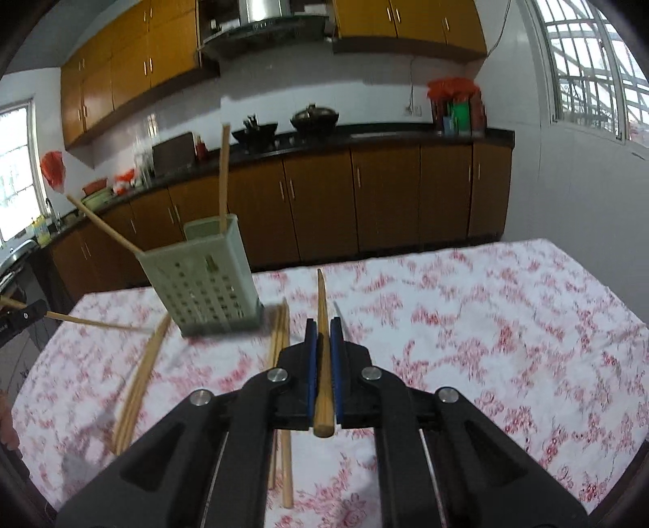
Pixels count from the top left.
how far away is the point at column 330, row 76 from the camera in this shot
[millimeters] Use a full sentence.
The z-distance from the camera to the point at column 330, row 76 is 1452 mm.

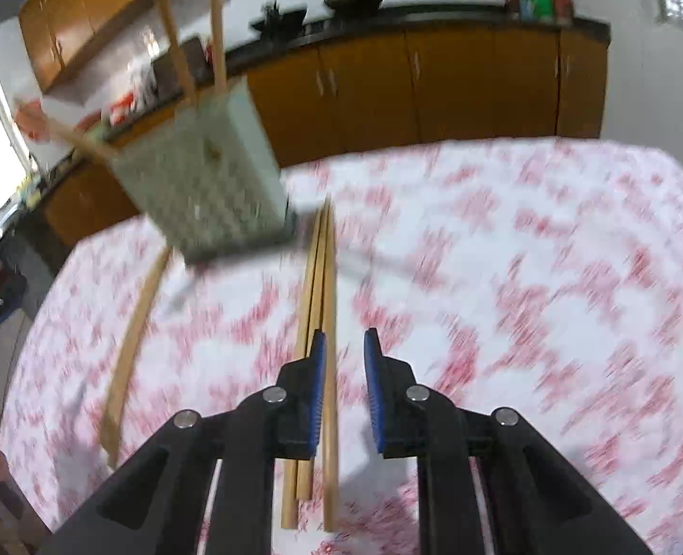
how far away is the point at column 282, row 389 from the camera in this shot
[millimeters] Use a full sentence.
The z-distance from the camera to the point at column 282, row 389 is 80 mm.

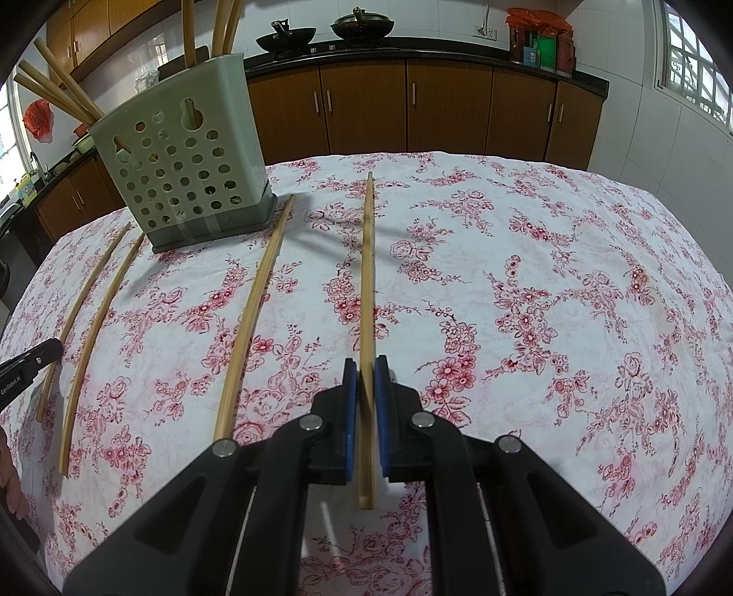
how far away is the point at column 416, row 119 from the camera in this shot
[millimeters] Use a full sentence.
The z-distance from the camera to the point at column 416, row 119 is 1097 mm.

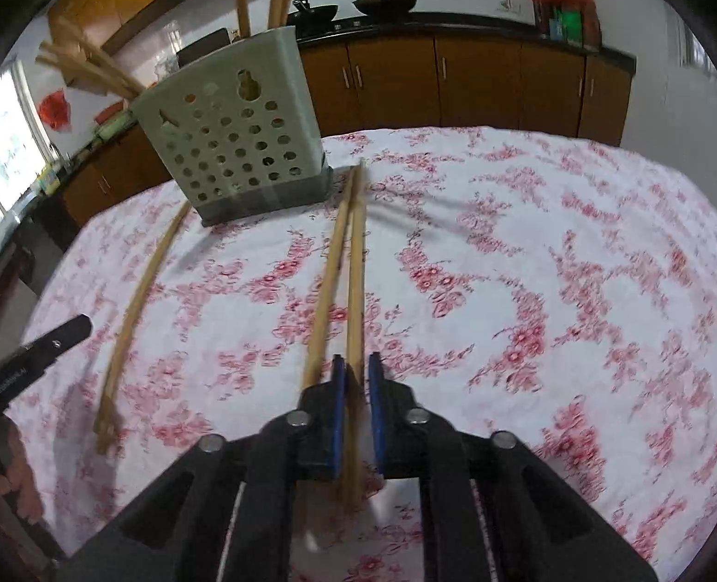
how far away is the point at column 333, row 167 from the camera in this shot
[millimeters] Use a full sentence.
The z-distance from the camera to the point at column 333, row 167 is 253 mm.

